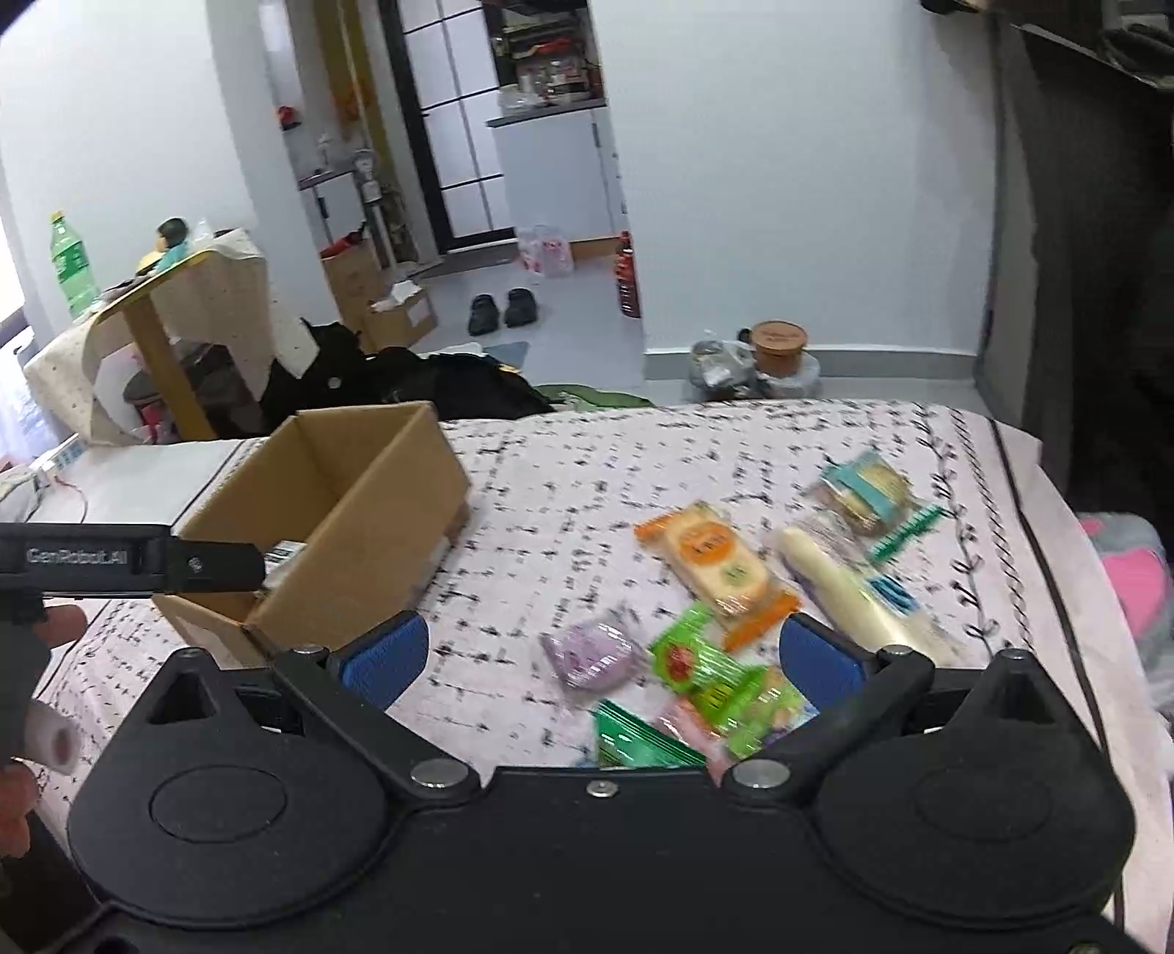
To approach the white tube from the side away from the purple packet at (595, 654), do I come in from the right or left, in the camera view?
right

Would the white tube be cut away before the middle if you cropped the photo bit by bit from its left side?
no

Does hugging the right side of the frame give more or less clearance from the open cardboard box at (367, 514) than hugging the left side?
more

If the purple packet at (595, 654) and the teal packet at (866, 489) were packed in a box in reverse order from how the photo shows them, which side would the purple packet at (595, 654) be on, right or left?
right

